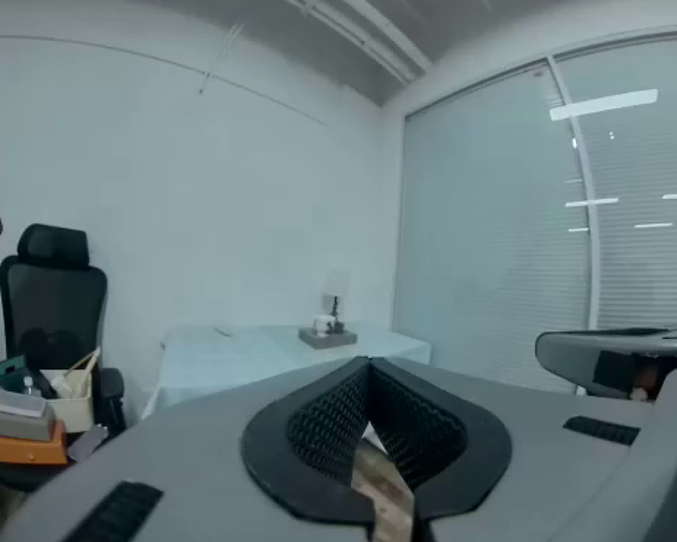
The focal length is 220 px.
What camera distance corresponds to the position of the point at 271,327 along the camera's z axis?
1196mm

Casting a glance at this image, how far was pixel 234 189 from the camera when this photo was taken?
3.523ft

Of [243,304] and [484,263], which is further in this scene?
[243,304]

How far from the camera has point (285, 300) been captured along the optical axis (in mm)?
1287

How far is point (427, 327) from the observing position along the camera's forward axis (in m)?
1.197

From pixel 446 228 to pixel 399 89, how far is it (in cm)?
131.4

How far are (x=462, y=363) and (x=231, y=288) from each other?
1.257 meters

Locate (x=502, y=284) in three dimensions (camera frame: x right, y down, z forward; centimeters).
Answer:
(76.9, 7.6, 88.4)

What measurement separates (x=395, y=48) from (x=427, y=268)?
5.342 ft

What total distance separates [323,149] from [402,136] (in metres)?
0.600

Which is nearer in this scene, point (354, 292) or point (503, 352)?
point (503, 352)

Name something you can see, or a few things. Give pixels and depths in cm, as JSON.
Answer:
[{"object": "tray", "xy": [332, 338], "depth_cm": 101.4}]

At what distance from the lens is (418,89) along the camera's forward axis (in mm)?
1289

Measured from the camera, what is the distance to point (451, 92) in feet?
3.489

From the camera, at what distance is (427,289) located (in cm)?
121.4

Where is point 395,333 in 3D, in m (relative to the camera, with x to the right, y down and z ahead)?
(0.343, 0.390, 1.307)

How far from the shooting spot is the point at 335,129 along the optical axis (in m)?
1.391
